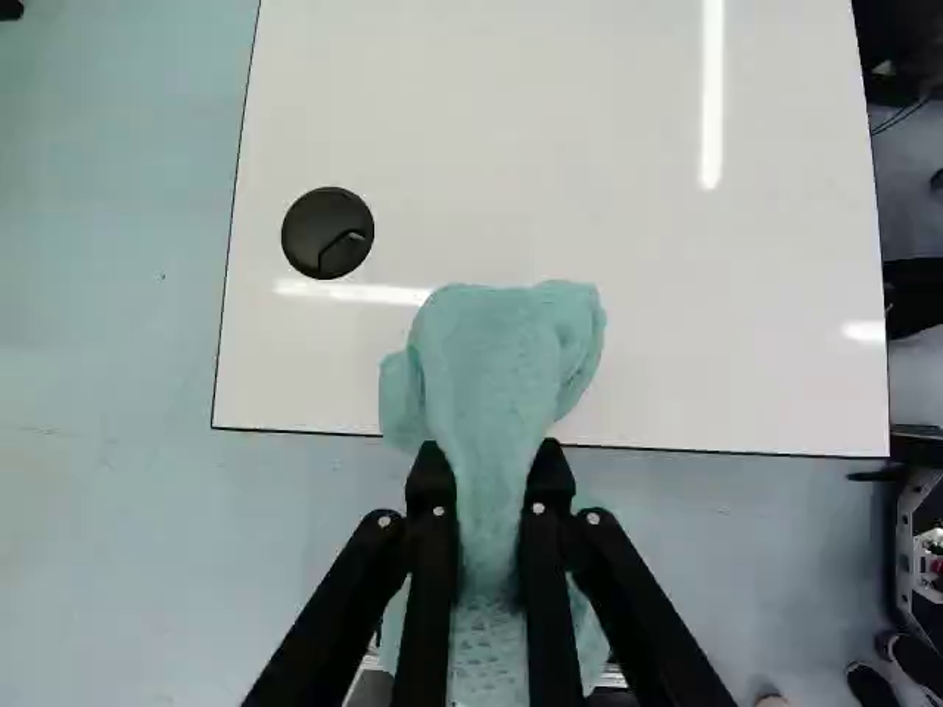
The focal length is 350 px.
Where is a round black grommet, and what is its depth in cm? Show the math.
Pixel: (329, 233)
Opposite edges: (280, 233), (373, 233)
Size in the image = 373 − 280 = 93 px
True size ≈ 9.0 cm
Distance from the camera = focal length × true size ÷ size in the image = 350 × 9.0 ÷ 93 = 33.9 cm
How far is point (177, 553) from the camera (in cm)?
105.8
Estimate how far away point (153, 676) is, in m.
1.025
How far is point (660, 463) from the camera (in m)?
1.041
